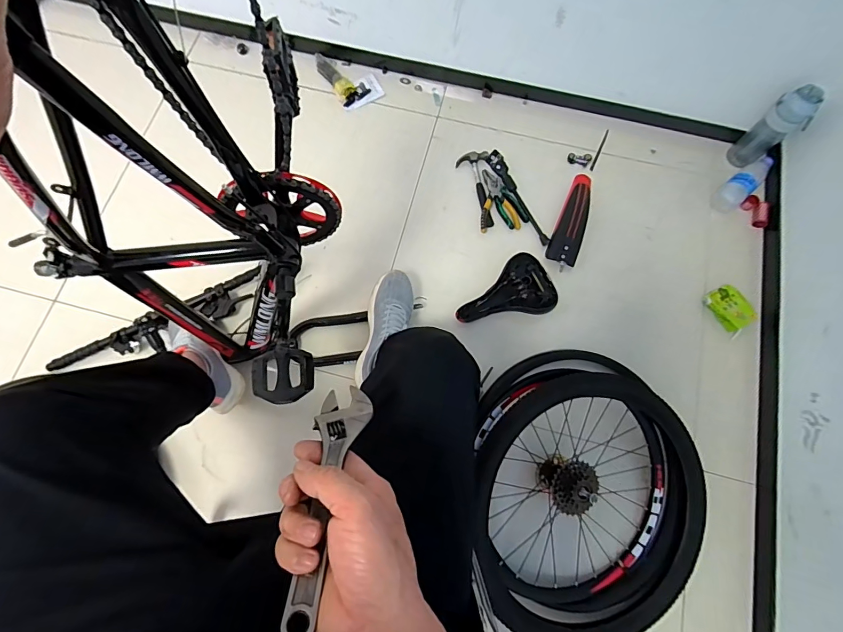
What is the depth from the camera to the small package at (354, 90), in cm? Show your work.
Edge pixels: (318, 54), (357, 108)
True span parallel to the image plane ≈ 19.9 cm
Span in the image = √((357 - 318)² + (108 - 54)²) = 67 px
Focal length ≈ 410 px
Distance from the camera = focal length × true span / span in the image = 410 × 19.9 / 67 = 121.8 cm
